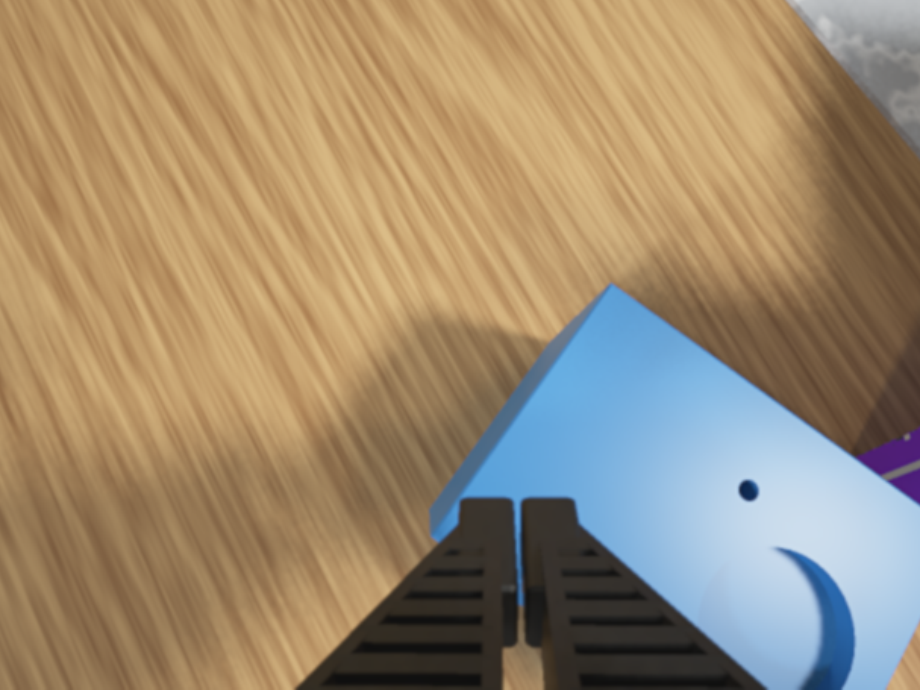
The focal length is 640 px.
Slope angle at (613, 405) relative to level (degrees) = 0
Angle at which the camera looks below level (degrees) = 79
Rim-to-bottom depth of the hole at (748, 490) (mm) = 8
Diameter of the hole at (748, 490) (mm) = 5
